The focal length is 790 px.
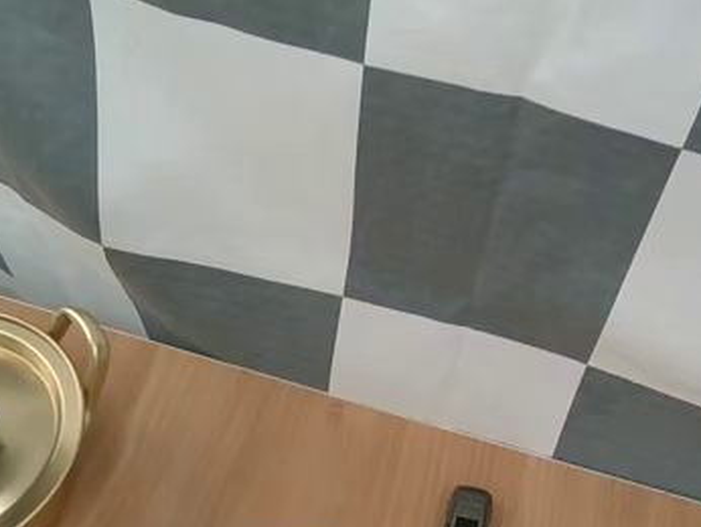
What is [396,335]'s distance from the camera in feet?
1.635

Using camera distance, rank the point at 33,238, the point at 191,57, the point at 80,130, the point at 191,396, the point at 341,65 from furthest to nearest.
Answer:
the point at 33,238 → the point at 191,396 → the point at 80,130 → the point at 191,57 → the point at 341,65

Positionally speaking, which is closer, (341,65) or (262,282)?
(341,65)

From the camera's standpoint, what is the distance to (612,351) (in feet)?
1.463

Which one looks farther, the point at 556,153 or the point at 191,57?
the point at 191,57

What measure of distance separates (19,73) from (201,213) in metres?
0.127

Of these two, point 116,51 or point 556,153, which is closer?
point 556,153

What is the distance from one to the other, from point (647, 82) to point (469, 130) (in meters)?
0.087

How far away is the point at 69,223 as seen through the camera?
1.712 feet

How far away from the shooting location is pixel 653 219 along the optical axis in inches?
15.14

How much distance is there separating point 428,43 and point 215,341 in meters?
0.260

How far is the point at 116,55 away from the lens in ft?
1.453

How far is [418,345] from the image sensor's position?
497 mm

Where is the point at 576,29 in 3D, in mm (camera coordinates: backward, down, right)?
(-349, -100, 98)

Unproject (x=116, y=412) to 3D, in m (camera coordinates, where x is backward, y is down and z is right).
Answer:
(-0.518, 0.099, -0.155)

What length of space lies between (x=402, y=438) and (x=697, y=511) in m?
0.197

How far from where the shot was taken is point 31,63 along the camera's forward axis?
46.3 cm

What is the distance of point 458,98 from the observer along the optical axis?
15.29 inches

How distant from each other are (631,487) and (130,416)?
333mm

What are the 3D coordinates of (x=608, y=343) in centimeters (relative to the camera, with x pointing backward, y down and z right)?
(-44.4, 4.6, 14.8)

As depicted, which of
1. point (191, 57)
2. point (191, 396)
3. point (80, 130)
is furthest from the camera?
point (191, 396)

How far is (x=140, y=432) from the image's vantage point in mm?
508

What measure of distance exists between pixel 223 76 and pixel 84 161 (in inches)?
4.67
